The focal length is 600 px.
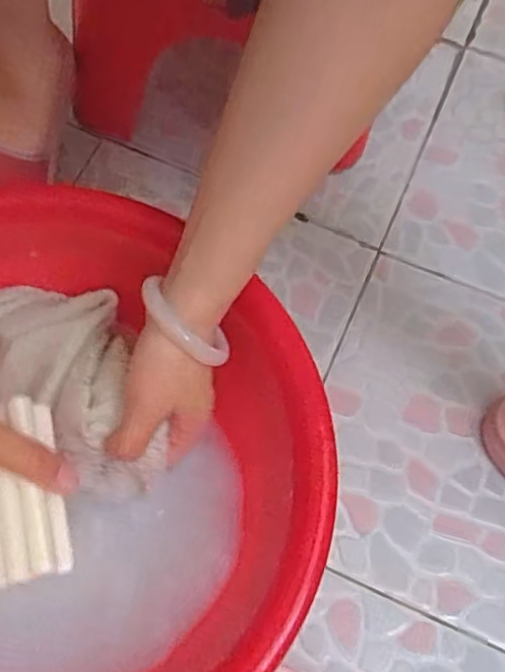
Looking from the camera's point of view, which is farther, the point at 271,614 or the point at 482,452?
the point at 482,452

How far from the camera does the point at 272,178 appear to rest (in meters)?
0.338

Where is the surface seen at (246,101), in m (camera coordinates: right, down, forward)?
(-0.006, -0.122, 0.338)

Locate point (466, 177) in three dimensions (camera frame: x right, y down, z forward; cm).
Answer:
(21.0, -15.4, 66.0)

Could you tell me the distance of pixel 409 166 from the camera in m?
0.633

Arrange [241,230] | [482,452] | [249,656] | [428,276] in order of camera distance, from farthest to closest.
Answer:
[428,276] → [482,452] → [241,230] → [249,656]

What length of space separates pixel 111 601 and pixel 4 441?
0.535ft

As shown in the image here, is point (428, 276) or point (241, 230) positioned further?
point (428, 276)

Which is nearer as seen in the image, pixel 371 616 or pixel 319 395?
pixel 319 395

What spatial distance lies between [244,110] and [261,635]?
285 millimetres

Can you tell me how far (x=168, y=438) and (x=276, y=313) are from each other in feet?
0.357

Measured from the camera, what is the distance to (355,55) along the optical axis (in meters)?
0.318

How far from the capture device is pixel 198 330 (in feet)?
1.175

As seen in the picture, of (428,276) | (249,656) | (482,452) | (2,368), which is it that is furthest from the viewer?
(428,276)

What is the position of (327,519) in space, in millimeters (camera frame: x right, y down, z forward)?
(42, 107, 340)

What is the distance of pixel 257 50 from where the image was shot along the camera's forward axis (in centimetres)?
33.4

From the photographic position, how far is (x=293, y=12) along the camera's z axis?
32.4 centimetres

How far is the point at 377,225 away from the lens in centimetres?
61.2

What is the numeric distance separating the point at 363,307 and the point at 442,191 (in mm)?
170

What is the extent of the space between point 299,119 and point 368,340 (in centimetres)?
26.4

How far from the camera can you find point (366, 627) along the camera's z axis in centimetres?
44.0

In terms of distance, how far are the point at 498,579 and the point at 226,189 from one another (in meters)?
0.362

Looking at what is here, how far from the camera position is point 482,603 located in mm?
460
